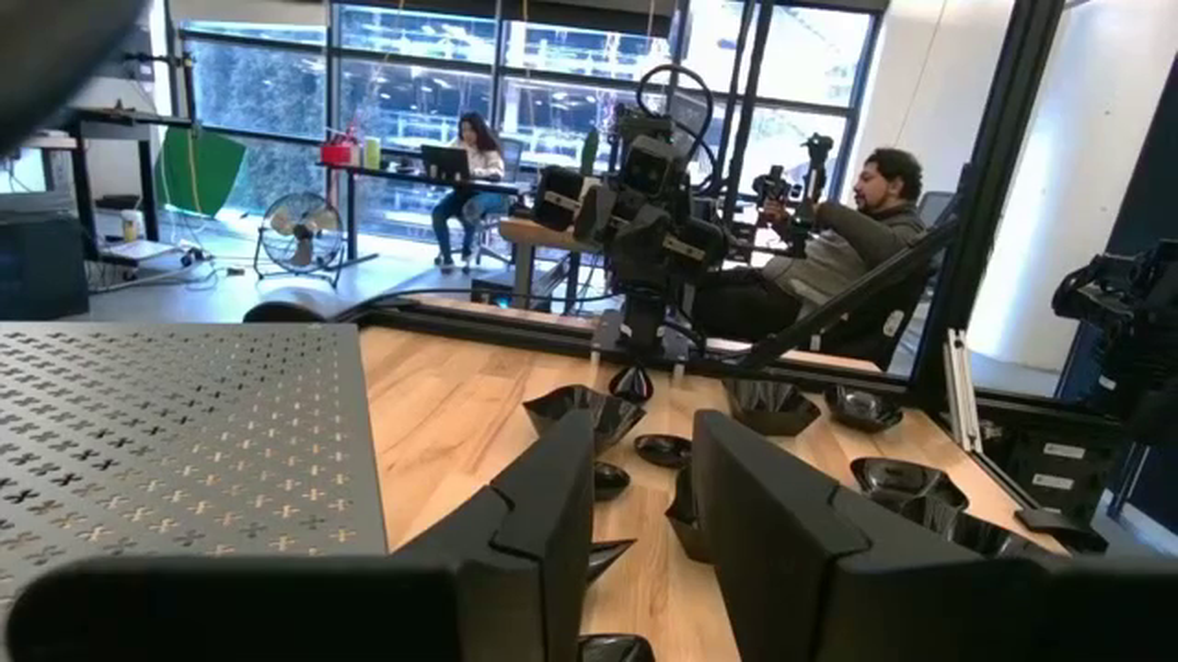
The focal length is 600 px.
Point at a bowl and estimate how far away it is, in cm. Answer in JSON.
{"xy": [770, 405], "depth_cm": 67.4}
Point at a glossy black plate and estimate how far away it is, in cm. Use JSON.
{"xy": [866, 410], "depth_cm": 66.9}
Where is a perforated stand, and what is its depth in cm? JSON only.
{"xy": [186, 433], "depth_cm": 22.2}
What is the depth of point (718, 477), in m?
0.09
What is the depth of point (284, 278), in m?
4.11
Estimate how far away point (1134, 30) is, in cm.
308.4
